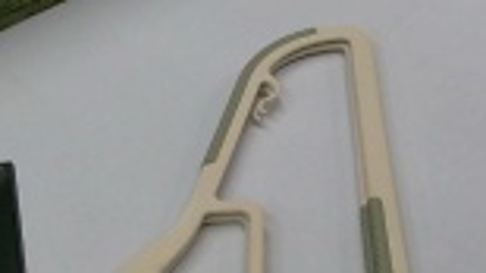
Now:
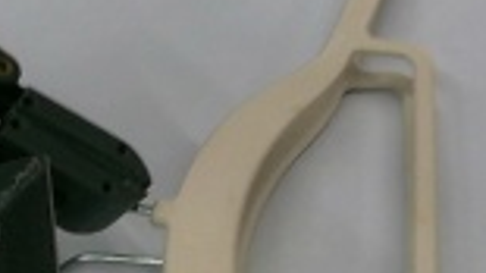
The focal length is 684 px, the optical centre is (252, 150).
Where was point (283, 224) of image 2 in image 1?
out of view
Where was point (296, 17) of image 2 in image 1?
[163, 174]
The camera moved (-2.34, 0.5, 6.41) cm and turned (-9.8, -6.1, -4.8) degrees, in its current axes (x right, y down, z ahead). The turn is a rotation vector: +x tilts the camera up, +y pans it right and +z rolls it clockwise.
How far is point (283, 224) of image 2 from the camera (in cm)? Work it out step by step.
Same point in image 1: out of view, so can't triangulate
Depth by eye ≈ 20.6 cm
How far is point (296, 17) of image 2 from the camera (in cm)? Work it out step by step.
Same point in image 1: (163, 174)
Lens distortion: small
With the camera's turn undone = (163, 174) rotated by (9.8, 6.1, 4.8) degrees = (239, 52)
Parallax in x = 239 - 296 = -57 px
Pixels from centre = 239 - 252 = -13 px
Depth = (focal length × move right - pixels from centre × move ahead) / parallax = (684 × (-2.34) - (-13) × 6.41) / (-57) = (-1600.56 - (-83.33)) / (-57) = -1517.23 / (-57) = 26.6 cm
